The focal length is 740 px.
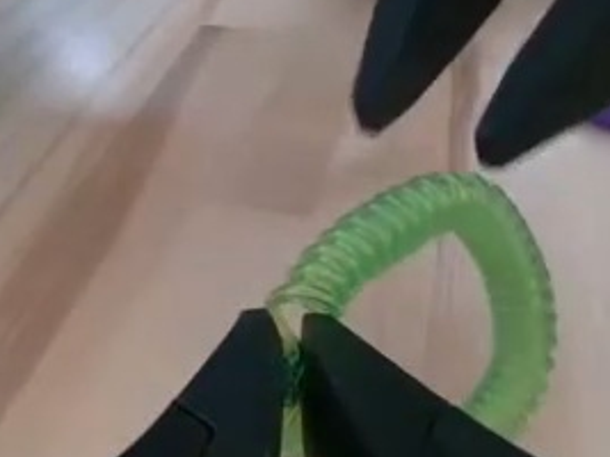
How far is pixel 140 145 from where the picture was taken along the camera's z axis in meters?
0.31

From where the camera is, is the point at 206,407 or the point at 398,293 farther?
the point at 398,293

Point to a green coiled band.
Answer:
(474,273)

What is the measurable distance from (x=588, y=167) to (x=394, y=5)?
18.6 centimetres

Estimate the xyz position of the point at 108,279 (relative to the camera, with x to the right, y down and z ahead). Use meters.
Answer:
(-0.067, 0.017, 0.246)

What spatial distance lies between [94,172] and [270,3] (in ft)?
0.60

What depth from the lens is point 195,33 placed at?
1.298ft

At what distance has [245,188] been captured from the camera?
11.43 inches

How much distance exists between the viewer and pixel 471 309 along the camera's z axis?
24.5 cm

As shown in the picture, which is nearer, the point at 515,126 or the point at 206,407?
the point at 206,407

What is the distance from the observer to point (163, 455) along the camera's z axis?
64mm

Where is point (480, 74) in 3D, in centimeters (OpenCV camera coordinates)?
(8.4, -7.5, 37.0)

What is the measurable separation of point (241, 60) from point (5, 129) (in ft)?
0.40

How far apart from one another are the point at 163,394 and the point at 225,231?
7.5cm

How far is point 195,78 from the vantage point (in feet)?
1.17

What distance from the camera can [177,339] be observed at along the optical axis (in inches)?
8.96

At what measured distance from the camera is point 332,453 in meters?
0.08
